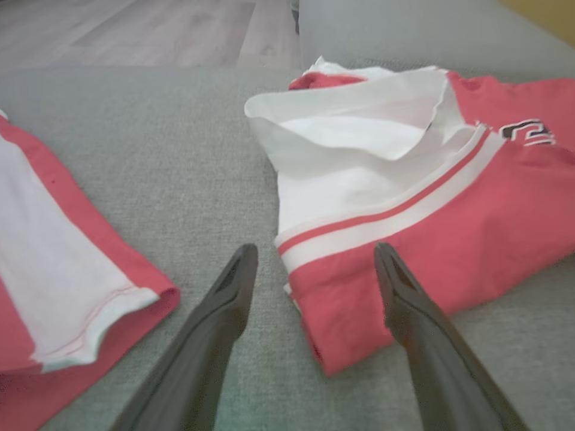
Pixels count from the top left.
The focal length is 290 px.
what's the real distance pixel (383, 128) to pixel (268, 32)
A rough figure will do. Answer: 64 in
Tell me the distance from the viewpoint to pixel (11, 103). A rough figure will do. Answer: 10 in
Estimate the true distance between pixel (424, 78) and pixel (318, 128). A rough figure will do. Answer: 3 in
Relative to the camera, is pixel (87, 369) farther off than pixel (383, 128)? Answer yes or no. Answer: no
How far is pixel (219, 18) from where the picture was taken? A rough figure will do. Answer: 64 in
